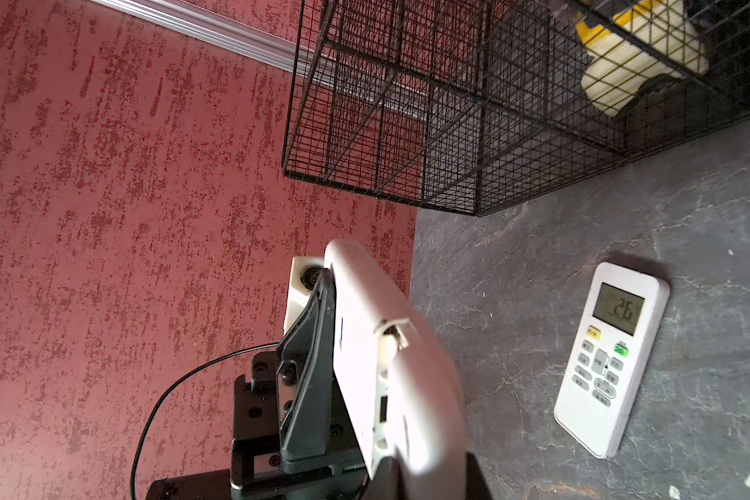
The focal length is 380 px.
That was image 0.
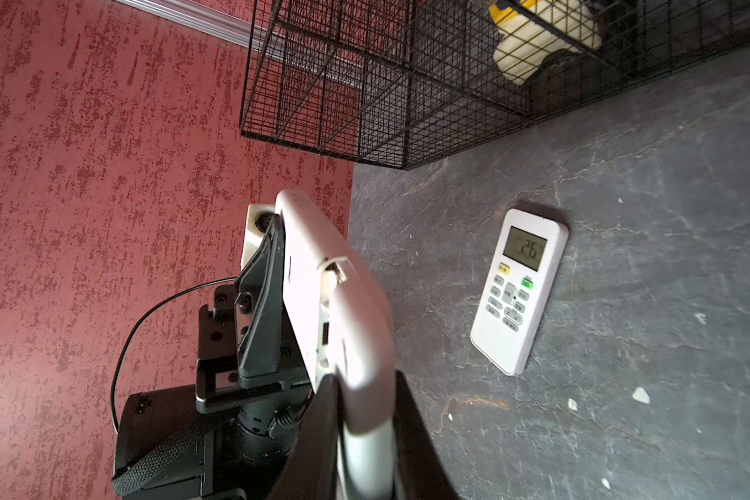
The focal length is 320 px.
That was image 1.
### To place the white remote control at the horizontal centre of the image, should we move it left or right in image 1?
Left.

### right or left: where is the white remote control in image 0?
Right.

